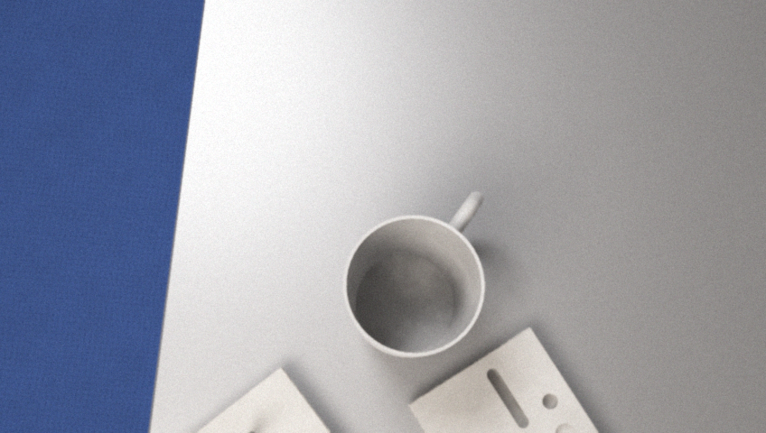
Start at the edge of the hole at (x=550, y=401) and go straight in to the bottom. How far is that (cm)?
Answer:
1.0
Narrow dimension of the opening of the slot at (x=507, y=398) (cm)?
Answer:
0.9
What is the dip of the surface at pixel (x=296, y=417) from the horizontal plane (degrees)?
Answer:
0
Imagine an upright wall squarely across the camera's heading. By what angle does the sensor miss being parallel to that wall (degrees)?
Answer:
79
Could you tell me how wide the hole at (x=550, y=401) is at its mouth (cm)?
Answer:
1.1
